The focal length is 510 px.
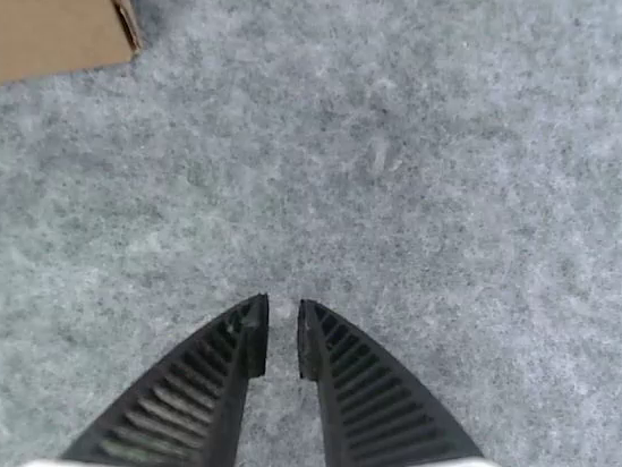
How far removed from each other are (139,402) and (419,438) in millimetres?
50

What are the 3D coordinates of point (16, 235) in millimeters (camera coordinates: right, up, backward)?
(-108, -1, -190)

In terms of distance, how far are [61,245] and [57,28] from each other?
0.248ft

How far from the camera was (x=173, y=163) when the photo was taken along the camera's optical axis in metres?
0.20

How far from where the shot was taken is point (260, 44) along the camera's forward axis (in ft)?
0.67

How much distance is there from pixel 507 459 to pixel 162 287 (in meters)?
0.15

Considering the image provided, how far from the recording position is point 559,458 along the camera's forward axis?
8.08 inches

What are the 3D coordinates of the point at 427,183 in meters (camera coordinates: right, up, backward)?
(0.048, 0.021, -0.209)

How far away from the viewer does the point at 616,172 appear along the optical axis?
0.22 meters

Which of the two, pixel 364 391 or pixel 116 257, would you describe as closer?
pixel 364 391

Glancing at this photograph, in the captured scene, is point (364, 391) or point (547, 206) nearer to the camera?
point (364, 391)

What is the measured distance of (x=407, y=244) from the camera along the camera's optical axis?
0.21 m

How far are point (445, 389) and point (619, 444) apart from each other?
0.08 meters

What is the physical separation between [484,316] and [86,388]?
15.5cm

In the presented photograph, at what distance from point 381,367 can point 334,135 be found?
0.12 m

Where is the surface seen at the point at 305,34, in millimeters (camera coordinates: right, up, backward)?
(-2, 81, -207)

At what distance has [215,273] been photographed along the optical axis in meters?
0.20

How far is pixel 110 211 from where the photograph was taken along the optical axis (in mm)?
195

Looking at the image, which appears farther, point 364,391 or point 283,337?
point 283,337

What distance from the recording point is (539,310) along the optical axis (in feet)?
0.69

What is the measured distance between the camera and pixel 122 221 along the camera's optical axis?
19.5 cm
